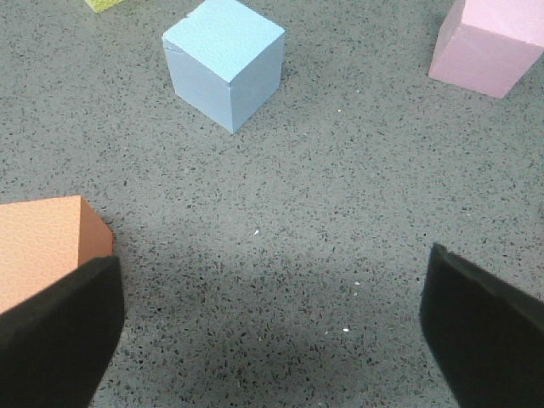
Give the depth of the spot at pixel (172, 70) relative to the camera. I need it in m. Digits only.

0.303

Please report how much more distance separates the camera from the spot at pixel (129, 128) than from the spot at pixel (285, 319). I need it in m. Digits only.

0.054

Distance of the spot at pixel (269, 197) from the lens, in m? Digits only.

0.295

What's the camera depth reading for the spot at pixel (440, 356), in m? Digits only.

0.091

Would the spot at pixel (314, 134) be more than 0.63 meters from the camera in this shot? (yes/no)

no

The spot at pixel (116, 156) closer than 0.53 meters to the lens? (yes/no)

yes

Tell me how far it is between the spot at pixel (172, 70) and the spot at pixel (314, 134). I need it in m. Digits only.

0.116

